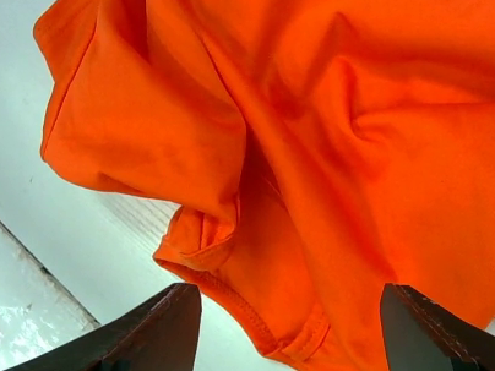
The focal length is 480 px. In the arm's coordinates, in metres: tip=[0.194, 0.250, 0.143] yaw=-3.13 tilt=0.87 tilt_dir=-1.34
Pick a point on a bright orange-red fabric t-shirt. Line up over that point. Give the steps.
Bright orange-red fabric t-shirt: pixel (441, 115)
Where the gripper would land: (344, 263)
Gap right in the picture ≈ 0.049 m
Gap up in the picture ≈ 0.075 m
Picture right, in the arm's axes = (cos(yaw), sin(yaw)) = (cos(-3.13), sin(-3.13)) = (-1.000, -0.012)
Picture up, in the arm's axes = (-sin(yaw), cos(yaw)) = (0.012, -1.000)
Move = gap right × picture right + gap up × picture up = 0.049 × (-1.000, -0.012) + 0.075 × (0.012, -1.000) = (-0.048, -0.076) m
Target = tip + move = (0.194, 0.250) + (-0.048, -0.076) = (0.146, 0.174) m
Distance to move = √((-0.048)² + (-0.076)²) = 0.090 m
Lined up to begin with (within 0.02 m)? 0.090 ≥ 0.02, so no
